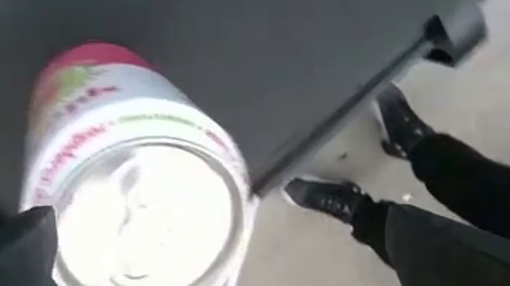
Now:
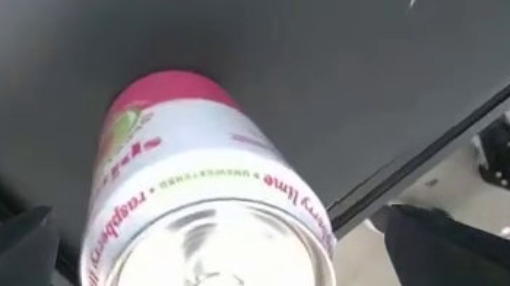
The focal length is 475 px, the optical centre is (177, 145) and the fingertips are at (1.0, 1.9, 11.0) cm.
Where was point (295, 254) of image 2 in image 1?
[216, 187]
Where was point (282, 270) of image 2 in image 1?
[205, 202]
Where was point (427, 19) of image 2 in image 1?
out of view
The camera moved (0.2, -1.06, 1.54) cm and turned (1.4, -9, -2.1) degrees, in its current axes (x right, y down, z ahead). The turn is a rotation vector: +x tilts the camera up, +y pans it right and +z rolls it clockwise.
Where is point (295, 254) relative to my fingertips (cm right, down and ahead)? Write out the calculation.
In image 1: (216, 187)
Lens distortion: small
Without the rotation = (216, 187) rotated by (-1.4, 9, 2.1) degrees = (291, 203)
Shift in y = 203 - 254 = -51 px
Pixels from centre = 203 - 145 = 58 px
Depth = (focal length × move down - pixels from centre × move ahead) / shift = (475 × (-1.06) - 58 × 1.54) / (-51) = (-503.5 - 89.32) / (-51) = -592.82 / (-51) = 11.6 cm
Right of the camera = (x - centre x) × depth / focal length = (295 - 177) × 11.6 / 475 = 2.9 cm
Down from the camera = (y - centre y) × depth / focal length = (254 - 145) × 11.6 / 475 = 2.7 cm
Offset = (right, down, depth) - fingertips = (2.9, 2.7, 11.6) - (1.0, 1.9, 11.0) = (1.9, 0.8, 0.6) cm
Between the fingers? yes
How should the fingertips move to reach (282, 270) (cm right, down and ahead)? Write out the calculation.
In image 1: (205, 202)
Lens distortion: small
Without the rotation = (205, 202) rotated by (-1.4, 9, 2.1) degrees = (279, 218)
Shift in y = 218 - 270 = -52 px
Pixels from centre = 218 - 145 = 73 px
Depth = (focal length × move down - pixels from centre × move ahead) / shift = (475 × (-1.06) - 73 × 1.54) / (-52) = (-503.5 - 112.42) / (-52) = -615.92 / (-52) = 11.8 cm
Right of the camera = (x - centre x) × depth / focal length = (282 - 177) × 11.8 / 475 = 2.6 cm
Down from the camera = (y - centre y) × depth / focal length = (270 - 145) × 11.8 / 475 = 3.1 cm
Offset = (right, down, depth) - fingertips = (2.6, 3.1, 11.8) - (1.0, 1.9, 11.0) = (1.6, 1.2, 0.8) cm
Between the fingers? maybe
